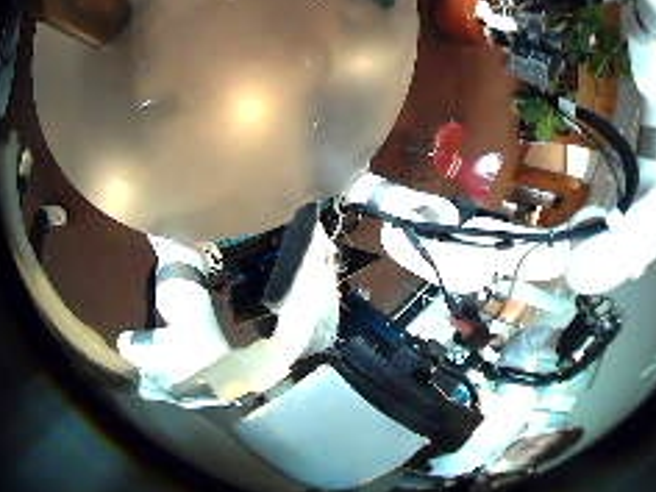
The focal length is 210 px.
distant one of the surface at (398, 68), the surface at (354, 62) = The surface at (398, 68)
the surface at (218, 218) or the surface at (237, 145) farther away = The surface at (218, 218)
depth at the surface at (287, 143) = 35.9 cm
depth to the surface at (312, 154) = 39.7 cm
